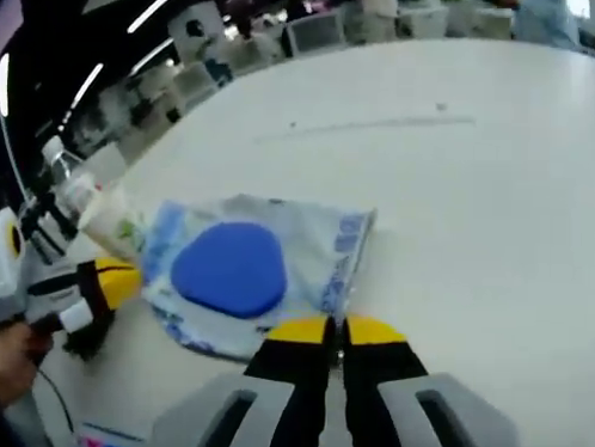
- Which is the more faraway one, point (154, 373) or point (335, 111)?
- Point (335, 111)
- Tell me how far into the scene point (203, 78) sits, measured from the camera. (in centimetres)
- About 235.3 cm
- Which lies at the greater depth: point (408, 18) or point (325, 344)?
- Point (408, 18)
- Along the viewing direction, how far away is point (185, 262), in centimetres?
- About 19.9 cm
